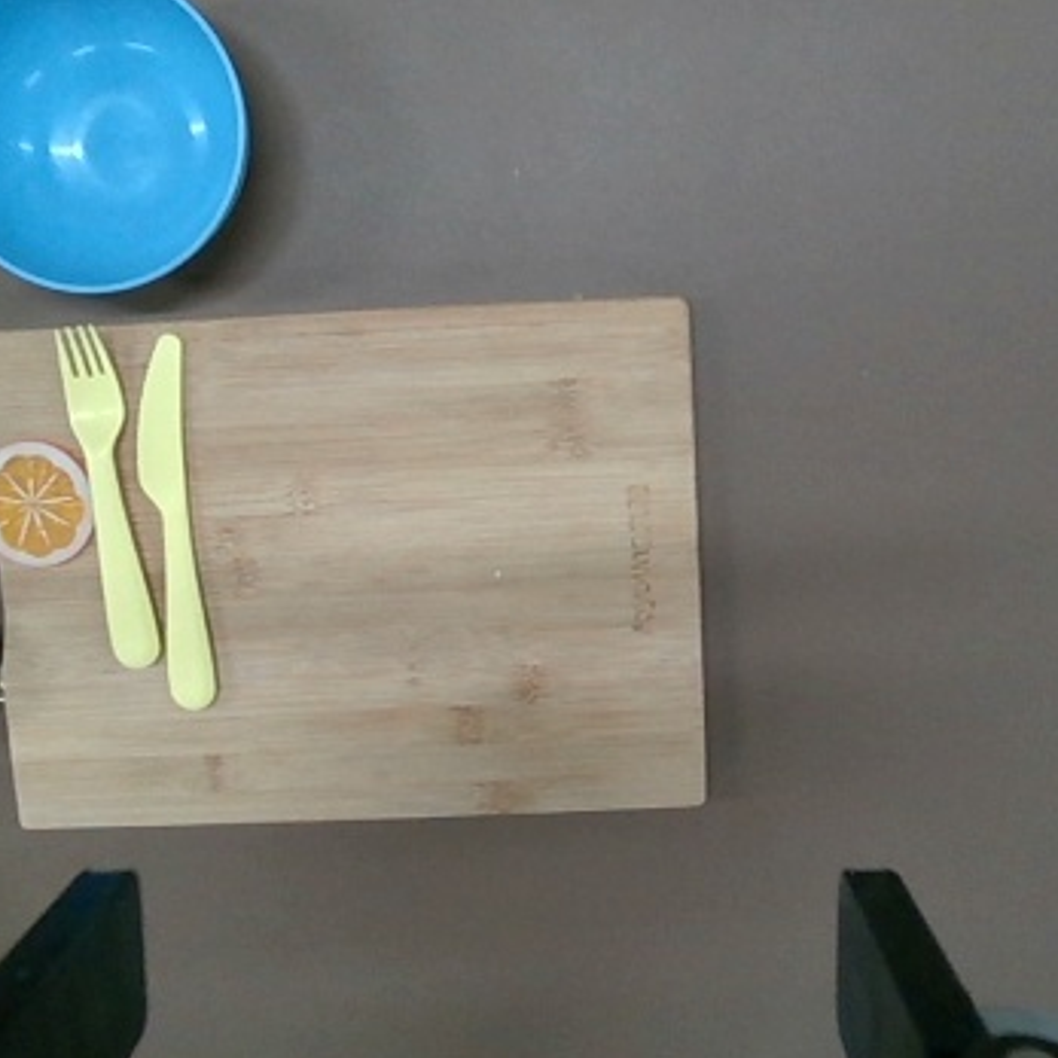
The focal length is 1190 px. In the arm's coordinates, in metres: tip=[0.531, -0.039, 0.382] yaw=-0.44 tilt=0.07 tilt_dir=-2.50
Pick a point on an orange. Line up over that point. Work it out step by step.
Orange: pixel (32, 489)
Spot straight below the gripper: (573, 459)
Error right in the image: about -0.249 m
Error up in the image: about -0.009 m
Image right, in the arm's axes = (cos(yaw), sin(yaw)) = (cos(-0.44), sin(-0.44)) = (0.905, -0.426)
Image up, in the arm's axes = (-sin(yaw), cos(yaw)) = (0.426, 0.905)
Move = error right * image right + error up * image up = -0.249 * (0.905, -0.426) + (-0.009) * (0.426, 0.905) = (-0.229, 0.098) m
Target = tip + move = (0.531, -0.039) + (-0.229, 0.098) = (0.302, 0.059) m
Length of the move = sqrt((-0.229)^2 + 0.098^2) = 0.249 m
Lined up to begin with (within 0.02 m)? 0.249 >= 0.02, so no
